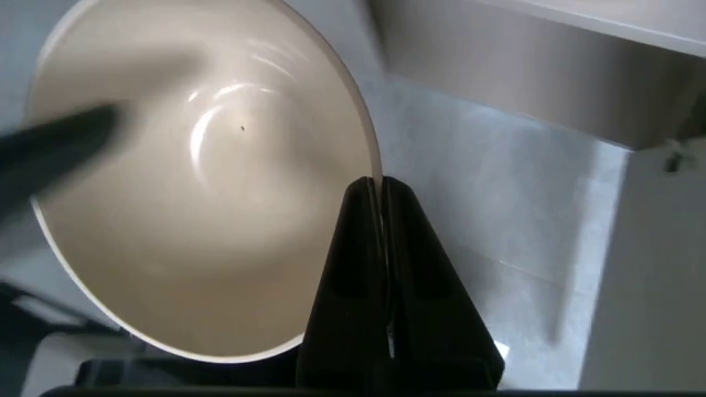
What distance separates the spot at [673, 223] from the spot at [542, 117]? In cm, please. Answer: 22.4
Please tell me the depth of the spot at [116, 225] as seen from the camera. In cm, please. Answer: 17.9
Estimate depth: the spot at [491, 221]. In cm, please. Answer: 68.7
Camera distance of the spot at [673, 223]? In cm, please. Answer: 40.9
36 cm: is the spot at [111, 133] farther than that from the camera? Return a boolean. Answer: False
Let me know whether the spot at [542, 117] is farther from the camera than 33 cm. Return a boolean. Answer: True
